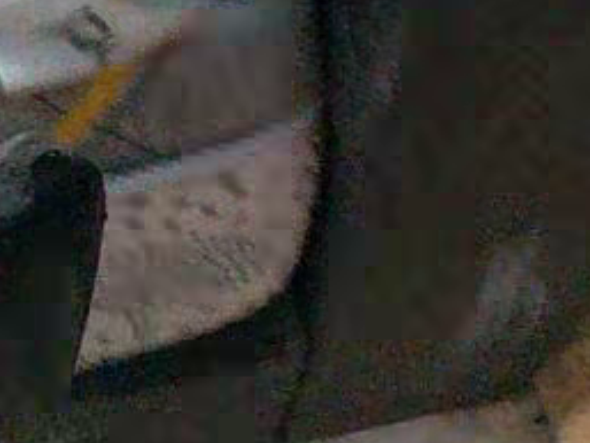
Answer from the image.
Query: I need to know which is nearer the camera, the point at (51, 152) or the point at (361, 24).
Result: point at (51, 152)
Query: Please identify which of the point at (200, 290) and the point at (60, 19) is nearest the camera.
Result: point at (60, 19)
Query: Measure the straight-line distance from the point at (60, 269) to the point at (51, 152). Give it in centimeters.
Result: 1.3
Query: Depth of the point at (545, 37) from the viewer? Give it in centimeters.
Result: 30.6
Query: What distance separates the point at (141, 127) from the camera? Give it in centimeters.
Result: 32.1
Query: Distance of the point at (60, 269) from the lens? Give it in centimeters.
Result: 8.6
